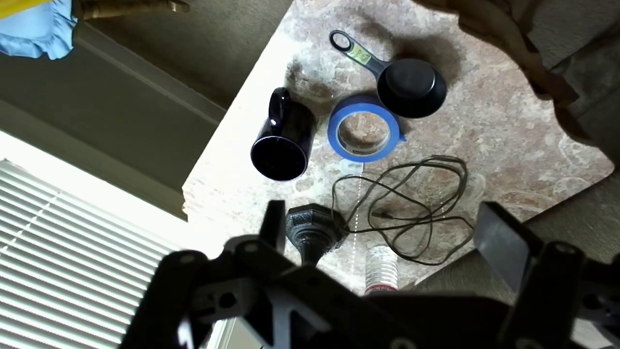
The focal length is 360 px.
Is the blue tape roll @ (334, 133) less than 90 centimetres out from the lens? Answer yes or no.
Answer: yes
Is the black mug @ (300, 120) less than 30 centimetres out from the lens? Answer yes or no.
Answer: no
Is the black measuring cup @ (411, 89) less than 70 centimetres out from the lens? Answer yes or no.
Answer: yes
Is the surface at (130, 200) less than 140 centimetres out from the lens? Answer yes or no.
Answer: yes
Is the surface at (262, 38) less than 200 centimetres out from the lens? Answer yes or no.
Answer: yes
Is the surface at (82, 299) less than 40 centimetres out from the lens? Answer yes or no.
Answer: no
